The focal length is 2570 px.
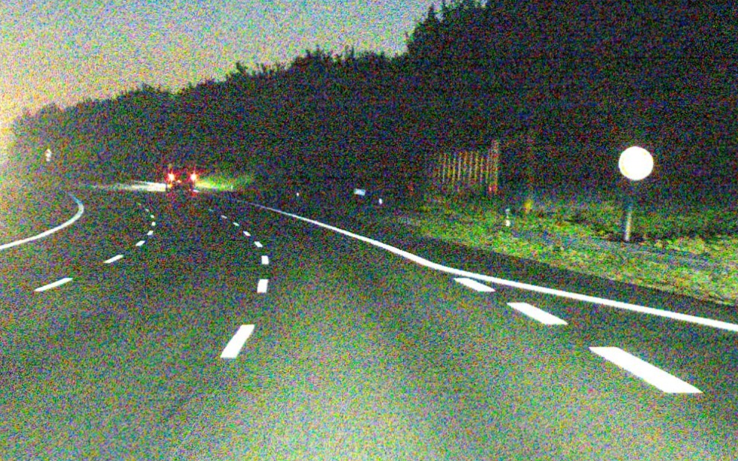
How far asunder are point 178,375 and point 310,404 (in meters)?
3.05

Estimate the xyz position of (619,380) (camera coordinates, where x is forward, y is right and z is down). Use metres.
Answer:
(21.74, 2.12, 1.26)

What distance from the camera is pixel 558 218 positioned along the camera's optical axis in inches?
2801

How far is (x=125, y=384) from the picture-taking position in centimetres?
2079

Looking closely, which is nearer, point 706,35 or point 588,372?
point 588,372

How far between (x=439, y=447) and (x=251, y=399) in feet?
12.1

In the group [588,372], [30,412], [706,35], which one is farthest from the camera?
[706,35]

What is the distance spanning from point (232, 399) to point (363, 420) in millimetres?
1655

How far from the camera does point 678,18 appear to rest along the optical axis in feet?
218

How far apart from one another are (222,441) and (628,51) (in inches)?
2095

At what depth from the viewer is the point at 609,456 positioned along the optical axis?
15.3m

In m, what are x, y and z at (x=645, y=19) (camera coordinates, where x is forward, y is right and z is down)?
(67.98, 7.32, -5.56)

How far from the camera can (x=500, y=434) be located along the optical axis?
16.9 meters

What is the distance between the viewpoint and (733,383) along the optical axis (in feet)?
69.9

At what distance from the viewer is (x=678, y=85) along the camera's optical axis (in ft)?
227

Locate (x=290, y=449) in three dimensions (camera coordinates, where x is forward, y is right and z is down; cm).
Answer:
(1573, -48, 133)

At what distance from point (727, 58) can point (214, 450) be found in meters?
45.8

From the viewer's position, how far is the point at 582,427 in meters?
17.2

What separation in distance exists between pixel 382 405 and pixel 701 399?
2.46 metres

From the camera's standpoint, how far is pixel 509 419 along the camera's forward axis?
58.5 ft

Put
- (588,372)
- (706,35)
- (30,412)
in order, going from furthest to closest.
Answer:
(706,35) > (588,372) > (30,412)
